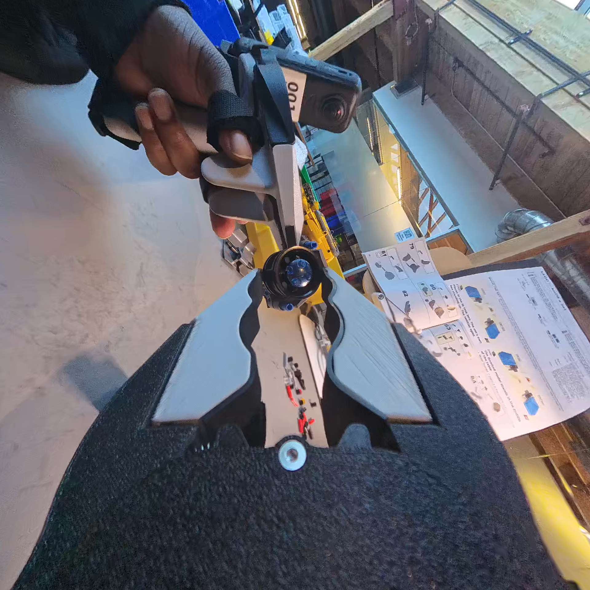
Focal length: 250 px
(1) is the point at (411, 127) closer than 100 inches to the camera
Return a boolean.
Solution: False
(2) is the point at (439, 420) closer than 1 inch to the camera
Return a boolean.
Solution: False
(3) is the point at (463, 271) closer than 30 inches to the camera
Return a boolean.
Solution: True
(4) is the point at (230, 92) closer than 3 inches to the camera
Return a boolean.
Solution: False
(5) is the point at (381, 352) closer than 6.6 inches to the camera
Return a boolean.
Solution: True
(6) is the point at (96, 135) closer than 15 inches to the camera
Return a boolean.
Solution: True
